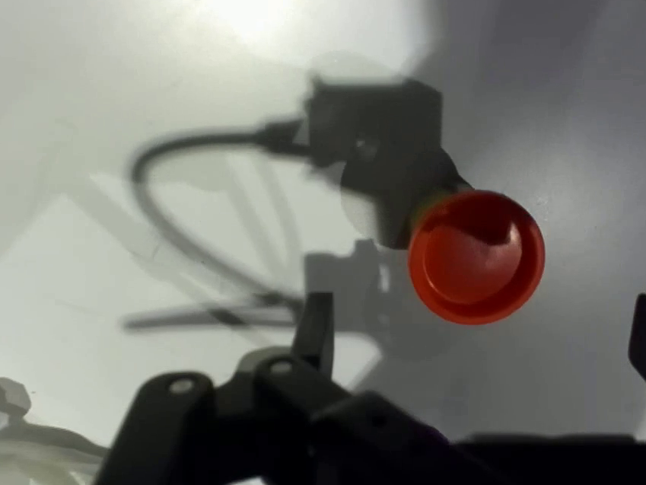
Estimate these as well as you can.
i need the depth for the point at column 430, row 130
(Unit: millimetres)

239 mm

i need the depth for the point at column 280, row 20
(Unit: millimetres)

227 mm

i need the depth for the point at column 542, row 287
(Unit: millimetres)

261 mm

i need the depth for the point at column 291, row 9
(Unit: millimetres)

225 mm

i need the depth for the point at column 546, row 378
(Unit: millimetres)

278 mm

